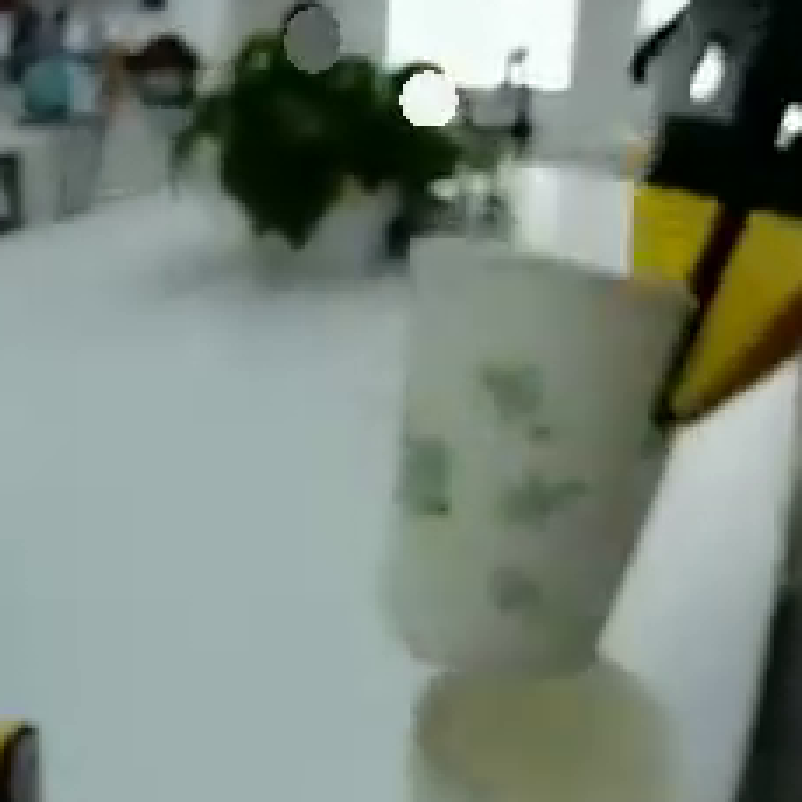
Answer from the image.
### How distant is the paper cup @ 537,355 from the plant @ 302,138 in mm?
697

### Please tell me the depth of the paper cup @ 537,355 as seen from the camera. Use mm.
135

### Before I do anything, I need to know how wide the paper cup @ 537,355 is. Use mm.
54

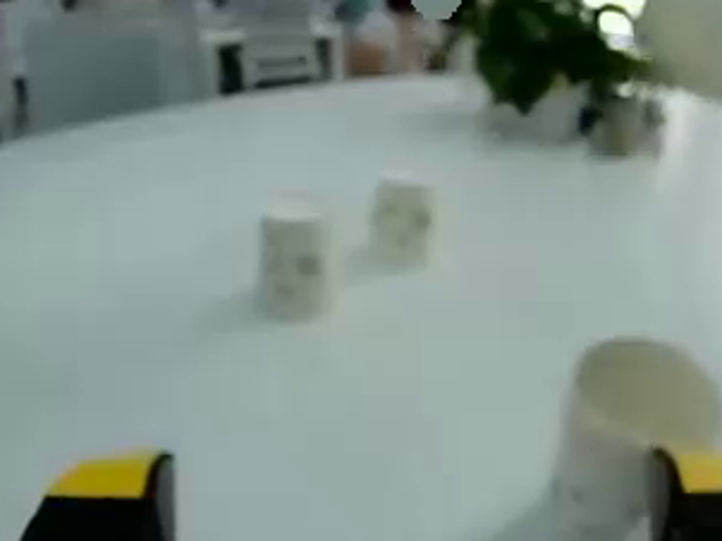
### How distant is the green plant @ 541,44 from the white cup @ 295,238 in mm?
612

### Please tell me the depth of the white cup @ 295,238 as seen from the camera. Use mm.
369

### Before I do anything, I need to know how wide the white cup @ 295,238 is. Use mm.
54

